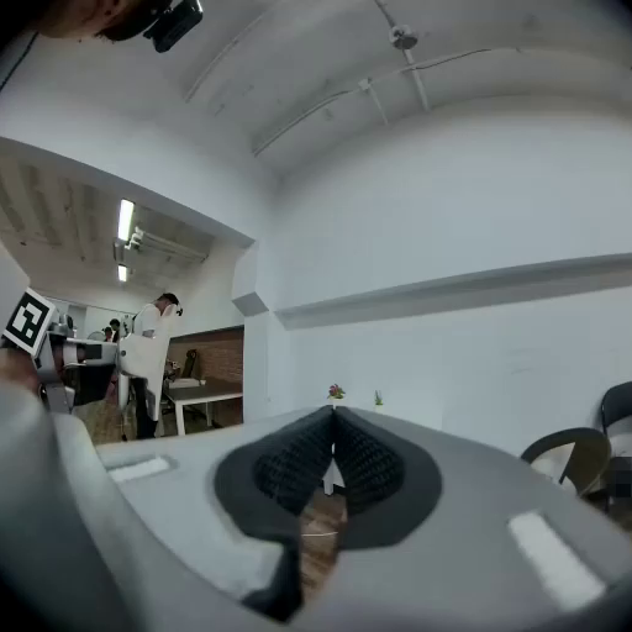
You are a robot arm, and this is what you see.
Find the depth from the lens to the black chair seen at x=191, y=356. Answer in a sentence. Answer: The distance from the camera to the black chair seen at x=191, y=356 is 268.9 cm.
